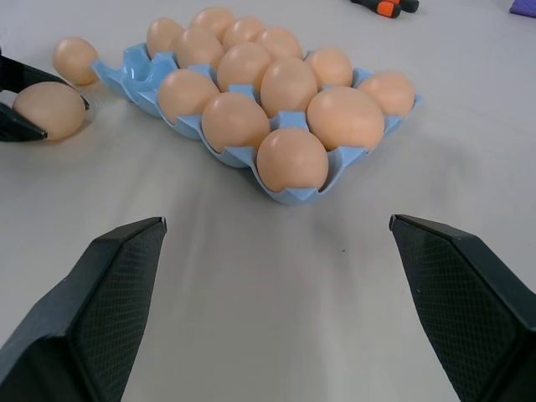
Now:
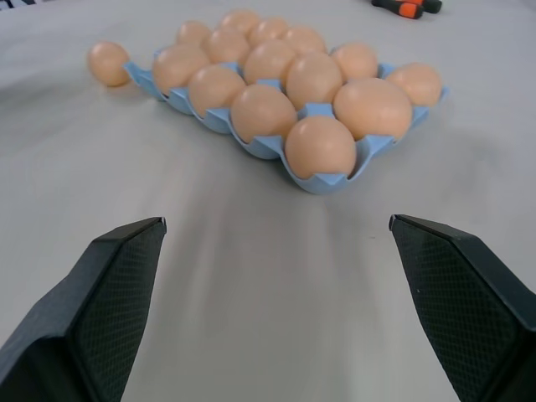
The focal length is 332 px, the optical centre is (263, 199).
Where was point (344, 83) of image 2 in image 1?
[319, 89]
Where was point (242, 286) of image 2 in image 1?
[212, 303]
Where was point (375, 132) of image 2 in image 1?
[348, 144]
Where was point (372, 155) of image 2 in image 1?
[344, 167]
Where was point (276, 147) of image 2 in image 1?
[248, 159]
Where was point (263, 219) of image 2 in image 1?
[234, 232]
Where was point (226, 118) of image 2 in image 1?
[197, 127]
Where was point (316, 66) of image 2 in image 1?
[290, 73]
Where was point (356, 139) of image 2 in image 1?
[328, 150]
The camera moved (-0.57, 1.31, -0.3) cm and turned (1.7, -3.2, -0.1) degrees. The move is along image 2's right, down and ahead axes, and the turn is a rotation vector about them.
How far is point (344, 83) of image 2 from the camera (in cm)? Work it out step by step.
Match in image 1: (319, 89)
Lens distortion: small
With the camera's turn undone = (319, 89) rotated by (-1.7, 3.2, 0.1) degrees = (338, 99)
Disparity in y = 99 − 83 = 16 px
Pixels from centre = 99 − 199 = -100 px
Depth = (focal length × move down − pixels from centre × move ahead) ÷ disparity = (332 × 1.31 − (-100) × (-0.3)) ÷ 16 = (434.92 − 30) ÷ 16 = 404.92 ÷ 16 = 25.3 cm
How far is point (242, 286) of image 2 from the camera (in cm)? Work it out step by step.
Match in image 1: (212, 303)
Lens distortion: small
With the camera's turn undone = (212, 303) rotated by (-1.7, 3.2, 0.1) degrees = (230, 313)
Disparity in y = 313 − 286 = 27 px
Pixels from centre = 313 − 199 = 114 px
Depth = (focal length × move down − pixels from centre × move ahead) ÷ disparity = (332 × 1.31 − 114 × (-0.3)) ÷ 27 = (434.92 − (-34.2)) ÷ 27 = 469.12 ÷ 27 = 17.4 cm
